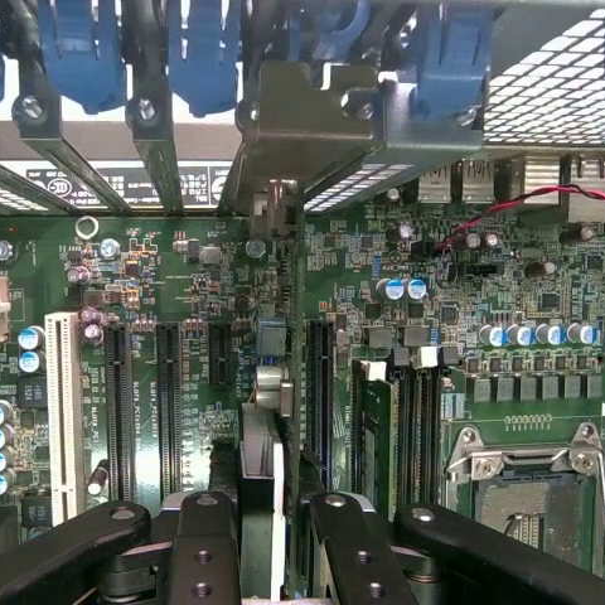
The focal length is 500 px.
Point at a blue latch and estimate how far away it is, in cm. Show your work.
Location: (203, 49)
Edge pixels: (168, 58), (237, 58)
Apparent size = 237 - 168 = 69 px
True size ≈ 1.1 cm
Distance from the camera = focal length * true size / apparent size = 500 * 1.1 / 69 = 8.0 cm
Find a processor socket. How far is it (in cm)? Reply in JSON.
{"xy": [522, 485], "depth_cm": 21.7}
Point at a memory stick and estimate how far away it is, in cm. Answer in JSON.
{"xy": [376, 429], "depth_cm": 19.1}
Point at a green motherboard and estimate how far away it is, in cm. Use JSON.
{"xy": [177, 266], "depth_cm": 20.1}
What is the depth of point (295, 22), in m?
0.082
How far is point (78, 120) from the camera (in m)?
0.091
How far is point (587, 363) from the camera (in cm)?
21.8
